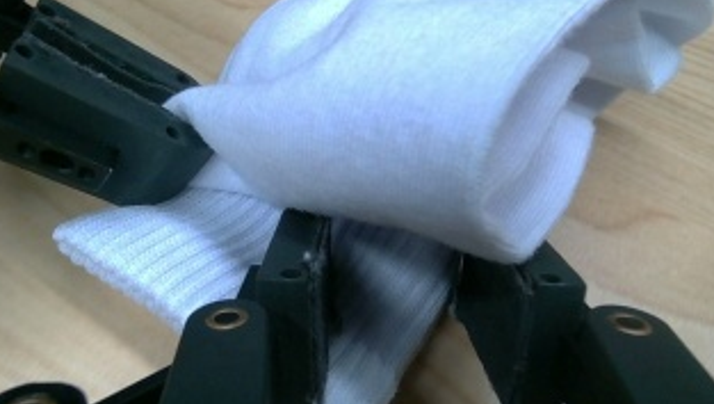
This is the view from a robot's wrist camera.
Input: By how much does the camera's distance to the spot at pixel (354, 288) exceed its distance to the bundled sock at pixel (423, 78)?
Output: 2.8 centimetres
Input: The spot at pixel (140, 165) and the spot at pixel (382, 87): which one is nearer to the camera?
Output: the spot at pixel (382, 87)
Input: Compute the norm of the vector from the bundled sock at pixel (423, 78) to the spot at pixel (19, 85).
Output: 7.3 centimetres
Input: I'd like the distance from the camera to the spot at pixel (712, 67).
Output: 14.4 centimetres
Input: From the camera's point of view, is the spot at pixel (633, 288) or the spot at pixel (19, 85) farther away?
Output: the spot at pixel (633, 288)
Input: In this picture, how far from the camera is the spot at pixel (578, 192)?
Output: 12.3 centimetres
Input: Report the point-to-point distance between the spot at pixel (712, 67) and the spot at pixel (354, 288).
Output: 13.0 centimetres
